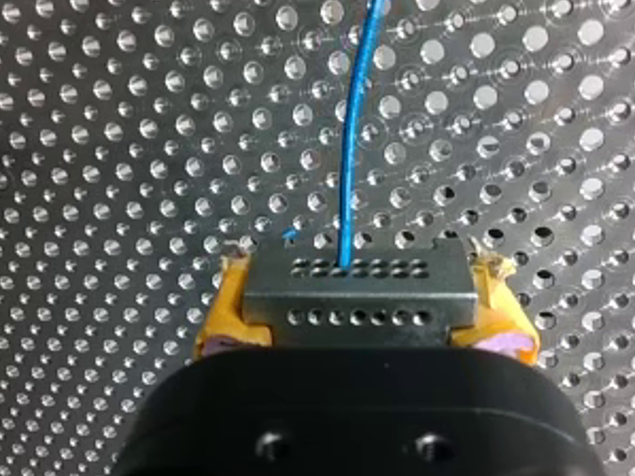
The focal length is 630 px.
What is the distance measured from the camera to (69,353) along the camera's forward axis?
15.30 inches

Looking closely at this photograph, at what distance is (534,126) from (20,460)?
0.40 meters

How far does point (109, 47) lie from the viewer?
305 millimetres

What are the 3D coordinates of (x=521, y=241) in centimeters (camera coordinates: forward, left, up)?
(27.1, -8.9, -0.1)

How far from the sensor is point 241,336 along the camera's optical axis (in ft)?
0.38

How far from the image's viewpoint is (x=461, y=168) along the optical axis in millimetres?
271

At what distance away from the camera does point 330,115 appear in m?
0.28

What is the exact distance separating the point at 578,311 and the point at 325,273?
0.628 ft

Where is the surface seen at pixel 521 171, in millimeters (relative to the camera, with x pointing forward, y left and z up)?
(262, -85, 28)

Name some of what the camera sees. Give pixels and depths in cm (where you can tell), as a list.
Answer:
- grey connector (357, 290): 11.6 cm
- blue cable (355, 120)

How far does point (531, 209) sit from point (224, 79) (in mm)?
148

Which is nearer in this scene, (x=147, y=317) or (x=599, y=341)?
(x=599, y=341)

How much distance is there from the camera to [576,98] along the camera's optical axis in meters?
0.24

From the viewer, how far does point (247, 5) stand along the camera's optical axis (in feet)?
0.90

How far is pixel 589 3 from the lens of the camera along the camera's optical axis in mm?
231

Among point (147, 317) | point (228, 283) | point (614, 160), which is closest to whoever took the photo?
point (228, 283)

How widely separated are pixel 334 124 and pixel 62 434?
0.28 m

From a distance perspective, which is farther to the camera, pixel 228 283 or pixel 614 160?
pixel 614 160
